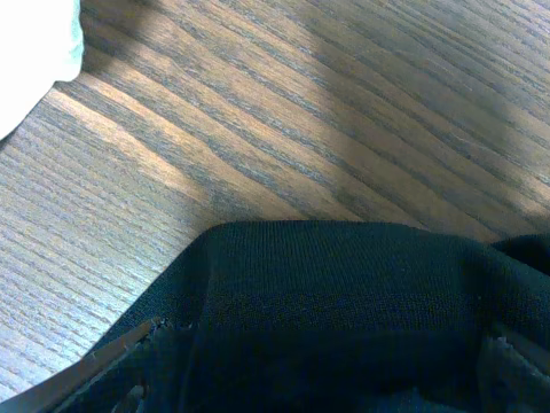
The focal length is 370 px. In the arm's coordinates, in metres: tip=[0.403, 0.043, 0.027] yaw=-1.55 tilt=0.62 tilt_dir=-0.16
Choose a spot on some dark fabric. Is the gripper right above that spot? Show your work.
Dark fabric: at (337, 313)
Going straight down, the gripper lands at: (315, 334)
Error right in the picture ≈ 0.006 m
Error up in the picture ≈ 0.005 m
Picture right, in the arm's axes = (cos(yaw), sin(yaw)) = (cos(-1.55), sin(-1.55)) = (0.021, -1.000)
Picture up, in the arm's axes = (-sin(yaw), cos(yaw)) = (1.000, 0.021)
Move = error right × picture right + error up × picture up = 0.006 × (0.021, -1.000) + 0.005 × (1.000, 0.021) = (0.005, -0.006) m
Target = tip + move = (0.403, 0.043) + (0.005, -0.006) = (0.408, 0.037) m
Distance to move = √(0.005² + (-0.006)²) = 0.008 m
Lined up (within 0.02 m)? 0.008 < 0.02, so yes
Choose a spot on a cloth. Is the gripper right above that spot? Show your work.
Cloth: at (16, 38)
Going straight down, the gripper lands at: (315, 334)
Error right in the picture ≈ -0.090 m
Error up in the picture ≈ 0.084 m
Picture right, in the arm's axes = (cos(yaw), sin(yaw)) = (cos(-1.55), sin(-1.55)) = (0.021, -1.000)
Picture up, in the arm's axes = (-sin(yaw), cos(yaw)) = (1.000, 0.021)
Move = error right × picture right + error up × picture up = -0.090 × (0.021, -1.000) + 0.084 × (1.000, 0.021) = (0.082, 0.092) m
Target = tip + move = (0.403, 0.043) + (0.082, 0.092) = (0.485, 0.135) m
Distance to move = √(0.082² + 0.092²) = 0.123 m
Lined up (within 0.02 m)? 0.123 ≥ 0.02, so no
